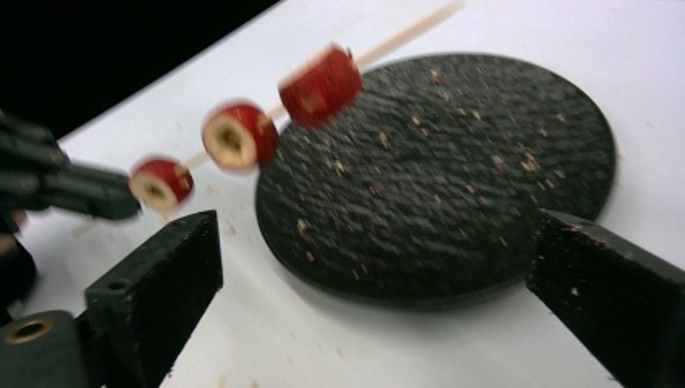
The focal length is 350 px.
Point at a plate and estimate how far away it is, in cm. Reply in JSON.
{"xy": [483, 162], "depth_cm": 20.8}
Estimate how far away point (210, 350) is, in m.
0.193
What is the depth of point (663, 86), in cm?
21.6
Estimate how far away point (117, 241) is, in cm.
28.2
